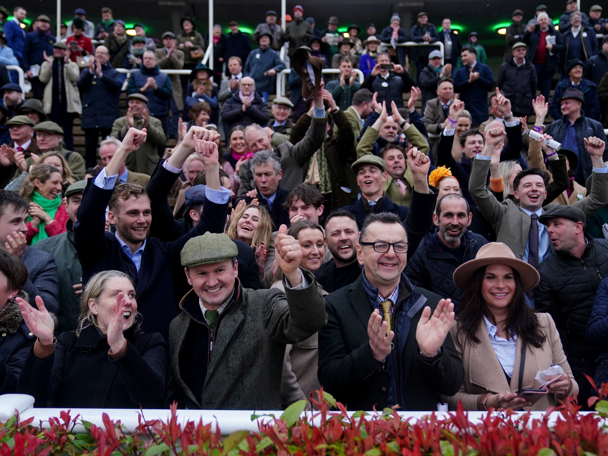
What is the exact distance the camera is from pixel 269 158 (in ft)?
19.1

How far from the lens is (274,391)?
120 inches

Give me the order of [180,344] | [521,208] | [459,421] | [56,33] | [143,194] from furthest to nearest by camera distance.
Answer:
[56,33], [521,208], [143,194], [180,344], [459,421]

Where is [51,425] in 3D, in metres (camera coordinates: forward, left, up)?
(2.17, 0.92, -0.72)

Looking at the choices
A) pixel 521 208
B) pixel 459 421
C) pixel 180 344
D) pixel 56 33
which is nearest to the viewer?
pixel 459 421

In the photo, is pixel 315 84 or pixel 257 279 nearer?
pixel 257 279

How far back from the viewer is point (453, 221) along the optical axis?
4515 mm

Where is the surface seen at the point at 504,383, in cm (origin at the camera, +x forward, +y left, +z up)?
(319, -109, -85)

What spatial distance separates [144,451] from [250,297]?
1217 mm

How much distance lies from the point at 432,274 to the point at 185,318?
6.64 feet

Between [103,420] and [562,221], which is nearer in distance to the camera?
[103,420]

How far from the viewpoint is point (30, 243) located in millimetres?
5452

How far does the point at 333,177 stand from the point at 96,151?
477 cm

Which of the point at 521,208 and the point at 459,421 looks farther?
the point at 521,208

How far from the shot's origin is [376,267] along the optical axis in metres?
3.26

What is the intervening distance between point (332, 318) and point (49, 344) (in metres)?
1.43

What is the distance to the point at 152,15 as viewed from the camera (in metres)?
21.0

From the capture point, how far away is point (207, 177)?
3.86 m

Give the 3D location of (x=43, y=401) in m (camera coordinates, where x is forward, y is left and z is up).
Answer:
(2.80, 1.23, -0.82)

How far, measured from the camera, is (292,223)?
14.6 feet

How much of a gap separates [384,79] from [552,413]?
8015mm

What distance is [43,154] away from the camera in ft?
22.8

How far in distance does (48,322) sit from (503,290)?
247 cm
